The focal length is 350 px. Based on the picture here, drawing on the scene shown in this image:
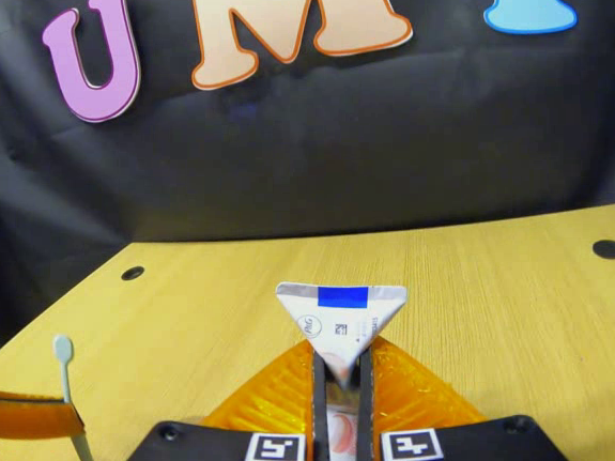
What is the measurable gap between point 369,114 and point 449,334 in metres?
0.391

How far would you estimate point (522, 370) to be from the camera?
249 millimetres

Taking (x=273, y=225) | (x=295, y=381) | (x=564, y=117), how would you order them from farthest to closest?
(x=273, y=225) → (x=564, y=117) → (x=295, y=381)

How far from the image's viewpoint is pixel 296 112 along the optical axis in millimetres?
544

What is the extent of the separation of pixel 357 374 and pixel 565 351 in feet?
0.903

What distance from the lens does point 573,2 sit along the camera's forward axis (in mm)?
315

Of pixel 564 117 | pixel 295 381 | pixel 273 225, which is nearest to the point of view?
pixel 295 381

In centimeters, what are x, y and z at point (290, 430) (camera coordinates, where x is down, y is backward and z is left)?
(6.2, -7.9, 0.6)

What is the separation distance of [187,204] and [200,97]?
0.249 metres

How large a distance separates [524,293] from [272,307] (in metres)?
0.321

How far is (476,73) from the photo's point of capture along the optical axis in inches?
17.28

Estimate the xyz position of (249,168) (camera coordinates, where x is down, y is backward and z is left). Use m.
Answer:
(-0.126, -0.614, 0.107)

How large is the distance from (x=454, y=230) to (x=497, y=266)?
0.431 feet

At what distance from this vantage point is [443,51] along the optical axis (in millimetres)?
437

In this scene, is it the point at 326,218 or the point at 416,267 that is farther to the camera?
the point at 326,218

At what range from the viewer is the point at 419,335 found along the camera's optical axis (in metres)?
0.342

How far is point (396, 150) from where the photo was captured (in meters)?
0.537

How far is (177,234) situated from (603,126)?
0.906 m

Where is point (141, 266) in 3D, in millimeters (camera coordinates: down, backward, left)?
(92, -656, 345)

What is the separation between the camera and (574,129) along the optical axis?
0.439 m

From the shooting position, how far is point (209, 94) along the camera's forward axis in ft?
1.818

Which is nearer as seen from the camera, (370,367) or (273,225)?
(370,367)

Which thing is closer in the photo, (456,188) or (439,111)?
(439,111)
